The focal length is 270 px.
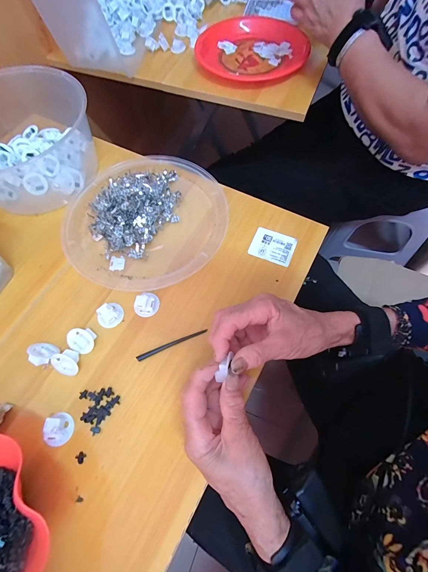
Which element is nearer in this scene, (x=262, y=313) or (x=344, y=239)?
(x=262, y=313)

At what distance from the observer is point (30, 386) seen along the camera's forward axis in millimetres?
311

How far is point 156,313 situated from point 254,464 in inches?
7.80

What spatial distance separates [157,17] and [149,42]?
9.2cm

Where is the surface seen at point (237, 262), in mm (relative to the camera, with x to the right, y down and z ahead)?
(32, -32, 377)

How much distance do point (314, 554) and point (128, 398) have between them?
0.218 meters

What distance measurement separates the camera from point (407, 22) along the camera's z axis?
412mm

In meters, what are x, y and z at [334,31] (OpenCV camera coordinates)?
(0.190, -0.401, 0.439)

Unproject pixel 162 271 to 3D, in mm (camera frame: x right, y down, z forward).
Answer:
(-70, -20, 368)

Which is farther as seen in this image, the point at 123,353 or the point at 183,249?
the point at 183,249

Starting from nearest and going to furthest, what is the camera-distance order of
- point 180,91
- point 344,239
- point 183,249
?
point 183,249 → point 180,91 → point 344,239

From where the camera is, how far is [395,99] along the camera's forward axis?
0.402 m

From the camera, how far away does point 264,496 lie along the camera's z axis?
0.217 metres

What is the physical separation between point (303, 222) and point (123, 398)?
1.089ft

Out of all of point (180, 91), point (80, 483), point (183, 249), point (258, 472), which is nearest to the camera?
point (258, 472)

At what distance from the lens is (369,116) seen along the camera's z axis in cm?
44.4

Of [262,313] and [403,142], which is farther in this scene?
[403,142]

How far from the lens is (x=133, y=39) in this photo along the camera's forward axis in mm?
560

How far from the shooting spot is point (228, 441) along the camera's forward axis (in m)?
0.227

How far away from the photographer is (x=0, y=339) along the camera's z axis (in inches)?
13.26

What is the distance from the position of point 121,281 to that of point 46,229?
0.155 meters

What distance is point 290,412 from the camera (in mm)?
725

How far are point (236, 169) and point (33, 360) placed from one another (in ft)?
1.997
